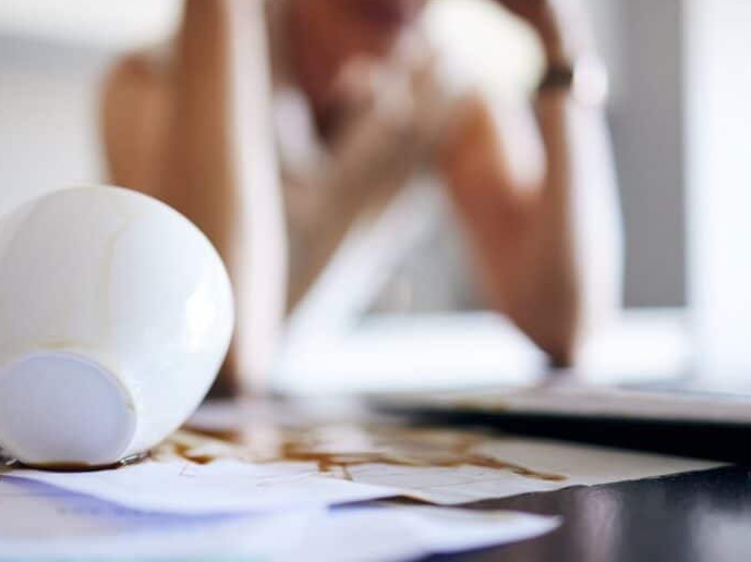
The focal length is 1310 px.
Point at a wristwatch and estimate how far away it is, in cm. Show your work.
Location: (576, 80)
Edges: (541, 78), (607, 81)
Size in the image = sqrt((607 - 541)**2 + (81 - 78)**2) = 66 px
True size ~ 5.7 cm
Depth = focal length * true size / size in the image = 1310 * 5.7 / 66 = 113.1 cm
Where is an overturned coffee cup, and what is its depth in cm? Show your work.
Location: (91, 327)
Edges: (8, 452), (171, 208)
Size in the image = sqrt((171 - 8)**2 + (452 - 208)**2) = 293 px
True size ~ 9.0 cm
Depth = focal length * true size / size in the image = 1310 * 9.0 / 293 = 40.2 cm
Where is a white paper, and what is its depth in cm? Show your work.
Location: (358, 461)
Edges: (16, 472), (714, 466)
Size in the image = sqrt((714 - 16)**2 + (472 - 466)**2) = 698 px
True size ~ 23.9 cm
Depth = focal length * true size / size in the image = 1310 * 23.9 / 698 = 44.9 cm
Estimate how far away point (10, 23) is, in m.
1.543
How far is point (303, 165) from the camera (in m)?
1.469
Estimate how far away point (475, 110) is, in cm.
140.4
